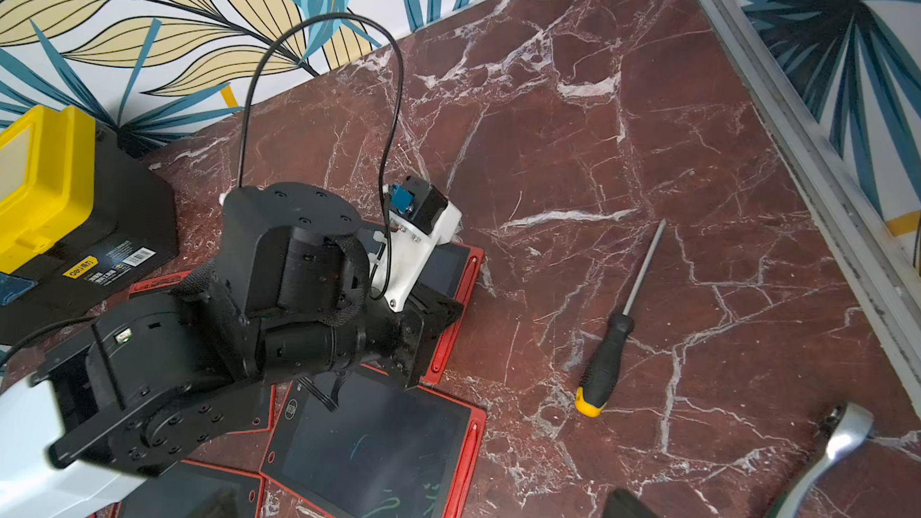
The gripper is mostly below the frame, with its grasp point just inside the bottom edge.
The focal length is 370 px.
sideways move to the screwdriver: Right: 15.0 cm.
